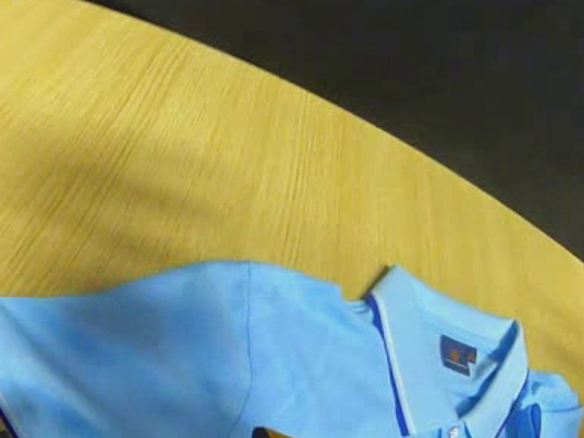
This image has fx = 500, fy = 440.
### Given 500 mm, is pixel column 84, row 349 nearer the camera than that? (yes/no)
yes

### Given 300 mm, is pixel column 475, row 229 nearer the camera than that? (yes/no)
no

### Given 200 mm, is pixel column 207, row 99 nearer the camera than that? (yes/no)
no

### Given 100 mm, is pixel column 37, row 190 nearer the camera than that? (yes/no)
no

### Given 100 mm, is pixel column 59, row 393 nearer the camera than that? (yes/no)
no

### Given 150 mm, is pixel column 152, row 288 nearer the camera than that? (yes/no)
no

### What's the distance from my viewpoint to pixel column 20, row 252 (mm)?
224

